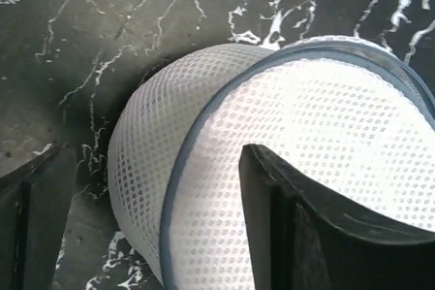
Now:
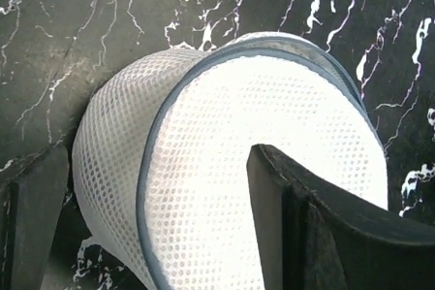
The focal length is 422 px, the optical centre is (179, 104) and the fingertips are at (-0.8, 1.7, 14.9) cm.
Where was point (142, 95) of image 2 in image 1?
[183, 97]
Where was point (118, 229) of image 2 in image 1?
[145, 232]
